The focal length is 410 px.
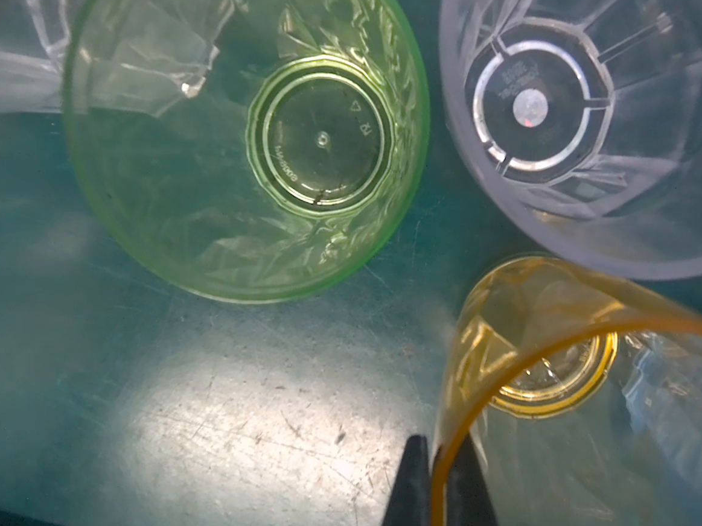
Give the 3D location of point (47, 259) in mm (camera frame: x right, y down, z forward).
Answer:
(-117, -3, 187)

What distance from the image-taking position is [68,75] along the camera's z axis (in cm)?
8.7

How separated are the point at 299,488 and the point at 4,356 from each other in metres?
0.130

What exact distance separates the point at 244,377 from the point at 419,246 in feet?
0.294

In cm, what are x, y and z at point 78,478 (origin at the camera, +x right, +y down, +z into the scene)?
(-11.1, 8.3, 20.5)

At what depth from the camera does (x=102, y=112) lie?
0.094 metres

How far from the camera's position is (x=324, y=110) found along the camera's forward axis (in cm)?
15.8

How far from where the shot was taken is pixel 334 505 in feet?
0.630

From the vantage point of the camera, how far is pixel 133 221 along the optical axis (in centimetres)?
9.6

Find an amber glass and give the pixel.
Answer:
(657,454)

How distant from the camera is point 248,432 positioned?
0.191 metres

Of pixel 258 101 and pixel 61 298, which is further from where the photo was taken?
pixel 61 298

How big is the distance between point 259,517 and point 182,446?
44mm

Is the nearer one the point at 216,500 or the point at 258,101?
the point at 258,101

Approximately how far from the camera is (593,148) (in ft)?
0.469

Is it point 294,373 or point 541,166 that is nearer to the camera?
point 541,166

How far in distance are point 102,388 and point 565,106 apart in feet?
0.713

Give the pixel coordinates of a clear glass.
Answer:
(657, 65)

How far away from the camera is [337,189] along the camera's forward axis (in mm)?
164
